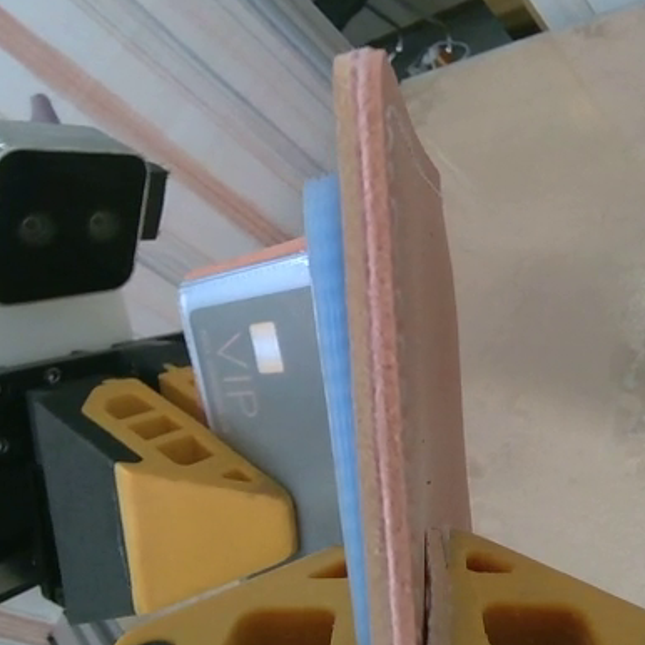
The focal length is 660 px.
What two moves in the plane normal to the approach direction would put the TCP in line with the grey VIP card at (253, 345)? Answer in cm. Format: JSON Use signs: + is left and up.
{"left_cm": 3.5, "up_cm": 0.5}
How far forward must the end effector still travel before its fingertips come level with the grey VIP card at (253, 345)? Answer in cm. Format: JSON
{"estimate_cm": 5.6}
